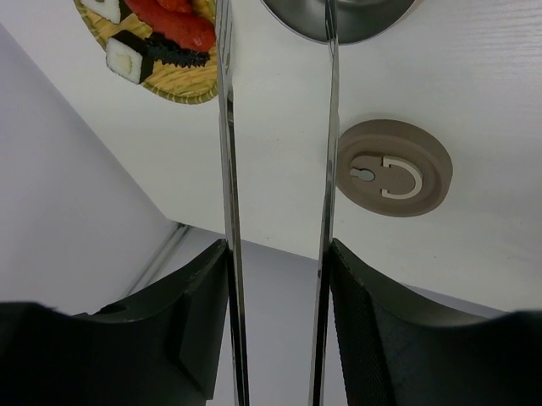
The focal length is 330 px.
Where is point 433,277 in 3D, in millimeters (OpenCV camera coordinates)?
(218, 103, 455)

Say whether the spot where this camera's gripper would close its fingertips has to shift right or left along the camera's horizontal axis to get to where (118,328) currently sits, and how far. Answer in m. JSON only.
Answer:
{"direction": "left", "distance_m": 0.024}

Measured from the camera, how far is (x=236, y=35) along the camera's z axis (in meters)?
0.296

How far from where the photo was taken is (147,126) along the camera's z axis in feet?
1.607

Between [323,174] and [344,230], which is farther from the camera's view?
[344,230]

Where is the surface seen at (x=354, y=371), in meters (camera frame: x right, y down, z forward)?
(0.023, 0.048, 0.094)

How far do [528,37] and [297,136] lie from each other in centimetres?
20.9

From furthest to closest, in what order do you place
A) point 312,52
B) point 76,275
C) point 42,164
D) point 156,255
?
point 156,255, point 76,275, point 42,164, point 312,52

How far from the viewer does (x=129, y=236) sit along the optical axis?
713mm

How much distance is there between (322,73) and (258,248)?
1.607 feet

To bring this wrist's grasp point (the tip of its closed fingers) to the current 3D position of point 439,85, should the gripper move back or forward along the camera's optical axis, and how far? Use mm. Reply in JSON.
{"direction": "forward", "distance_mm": 99}

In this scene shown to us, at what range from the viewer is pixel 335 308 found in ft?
0.417

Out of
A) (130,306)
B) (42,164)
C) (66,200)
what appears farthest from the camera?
(66,200)

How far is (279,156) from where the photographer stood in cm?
40.4

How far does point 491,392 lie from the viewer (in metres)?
0.038

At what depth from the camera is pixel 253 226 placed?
0.588 meters

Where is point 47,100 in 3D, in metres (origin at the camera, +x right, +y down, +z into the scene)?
(-0.370, -0.168, 0.532)

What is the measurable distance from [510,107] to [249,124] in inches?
9.81

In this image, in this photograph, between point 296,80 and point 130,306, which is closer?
point 130,306

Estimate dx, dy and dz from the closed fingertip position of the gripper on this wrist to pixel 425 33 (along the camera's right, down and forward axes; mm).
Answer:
(102, -136, 76)

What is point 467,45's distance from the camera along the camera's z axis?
0.219m

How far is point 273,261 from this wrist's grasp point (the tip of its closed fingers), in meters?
0.547

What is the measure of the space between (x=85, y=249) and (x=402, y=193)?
588mm

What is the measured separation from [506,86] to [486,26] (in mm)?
46

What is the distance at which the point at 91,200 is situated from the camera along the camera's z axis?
0.625 m

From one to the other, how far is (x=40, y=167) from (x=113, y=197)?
14.4 centimetres

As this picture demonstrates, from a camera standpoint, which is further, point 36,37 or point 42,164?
point 42,164
